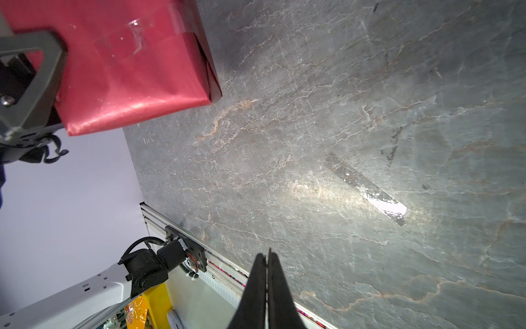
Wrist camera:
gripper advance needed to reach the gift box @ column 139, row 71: 106 millimeters
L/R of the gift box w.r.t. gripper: left
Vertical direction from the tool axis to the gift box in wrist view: up
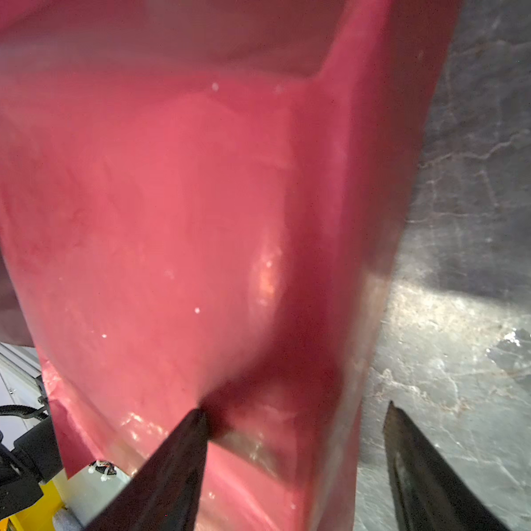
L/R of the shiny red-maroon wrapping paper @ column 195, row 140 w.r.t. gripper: left
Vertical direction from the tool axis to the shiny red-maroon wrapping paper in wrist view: up
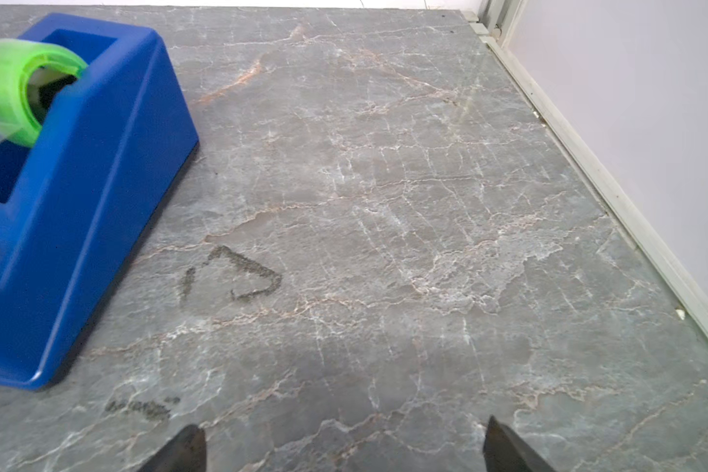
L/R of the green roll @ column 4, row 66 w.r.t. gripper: left
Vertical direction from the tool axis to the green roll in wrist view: up
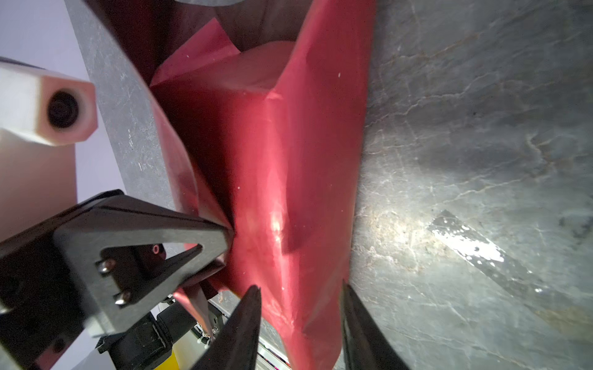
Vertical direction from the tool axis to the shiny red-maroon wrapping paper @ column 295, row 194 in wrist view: up
